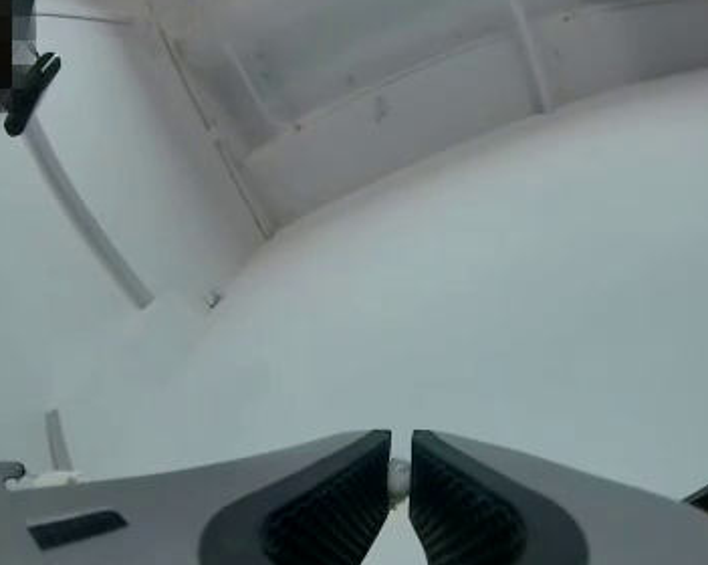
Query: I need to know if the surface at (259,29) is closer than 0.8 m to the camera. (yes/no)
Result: no
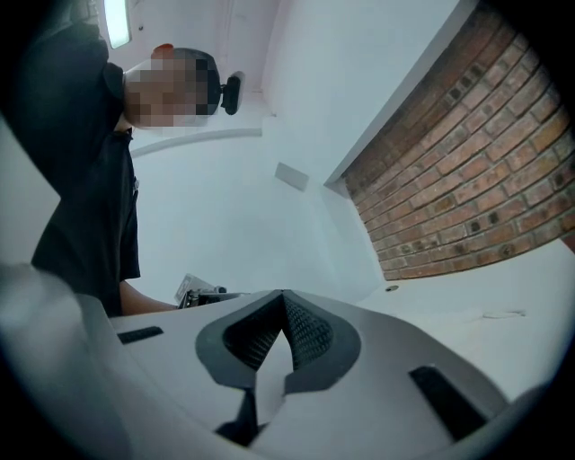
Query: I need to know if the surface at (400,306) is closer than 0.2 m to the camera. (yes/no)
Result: no
